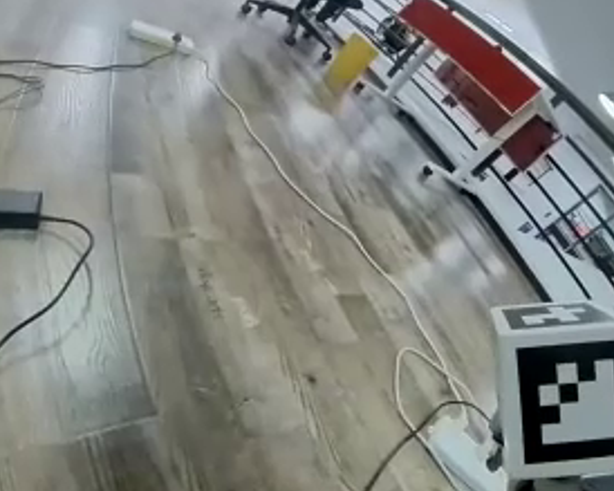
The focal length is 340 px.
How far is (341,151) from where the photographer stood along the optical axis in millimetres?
1359

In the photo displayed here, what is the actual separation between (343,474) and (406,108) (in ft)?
8.994

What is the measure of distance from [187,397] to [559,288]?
221.0 cm

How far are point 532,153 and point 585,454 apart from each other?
228.3 cm

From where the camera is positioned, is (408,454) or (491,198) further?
(491,198)

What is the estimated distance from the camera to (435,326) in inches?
33.59

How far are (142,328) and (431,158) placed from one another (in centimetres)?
222.9

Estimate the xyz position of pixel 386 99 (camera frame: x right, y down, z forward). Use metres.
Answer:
(0.522, -1.090, 2.527)

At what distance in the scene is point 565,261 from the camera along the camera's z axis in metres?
1.779

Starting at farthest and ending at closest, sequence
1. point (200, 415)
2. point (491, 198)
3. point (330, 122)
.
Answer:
point (491, 198), point (330, 122), point (200, 415)

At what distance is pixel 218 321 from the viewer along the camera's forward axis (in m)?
0.543

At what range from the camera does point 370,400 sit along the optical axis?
1.838 ft

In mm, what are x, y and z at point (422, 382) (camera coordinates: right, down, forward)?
(238, 289, 661)

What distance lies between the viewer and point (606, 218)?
66.60 inches

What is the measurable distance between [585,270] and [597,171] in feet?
2.148

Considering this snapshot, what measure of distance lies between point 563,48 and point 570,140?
13.098 feet

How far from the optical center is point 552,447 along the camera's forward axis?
0.095 metres

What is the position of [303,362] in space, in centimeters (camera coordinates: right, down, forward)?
(-1.2, 19.1, 56.0)

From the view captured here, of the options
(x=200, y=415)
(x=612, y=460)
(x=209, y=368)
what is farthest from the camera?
(x=209, y=368)

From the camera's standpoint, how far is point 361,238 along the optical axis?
0.965 metres

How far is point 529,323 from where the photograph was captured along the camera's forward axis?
128mm

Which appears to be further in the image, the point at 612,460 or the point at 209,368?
the point at 209,368

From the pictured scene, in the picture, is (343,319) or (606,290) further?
(606,290)
